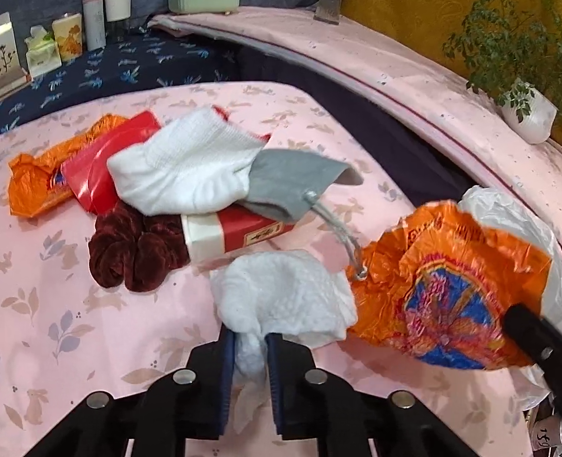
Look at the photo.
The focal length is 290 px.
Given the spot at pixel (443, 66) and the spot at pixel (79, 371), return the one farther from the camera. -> spot at pixel (443, 66)
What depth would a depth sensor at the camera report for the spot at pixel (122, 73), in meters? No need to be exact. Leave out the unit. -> 0.45
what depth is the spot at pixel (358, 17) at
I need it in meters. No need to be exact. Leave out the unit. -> 0.91
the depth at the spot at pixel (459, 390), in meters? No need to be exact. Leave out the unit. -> 0.15
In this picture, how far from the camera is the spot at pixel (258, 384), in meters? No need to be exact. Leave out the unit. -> 0.10
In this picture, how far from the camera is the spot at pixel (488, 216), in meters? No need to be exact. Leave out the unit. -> 0.29
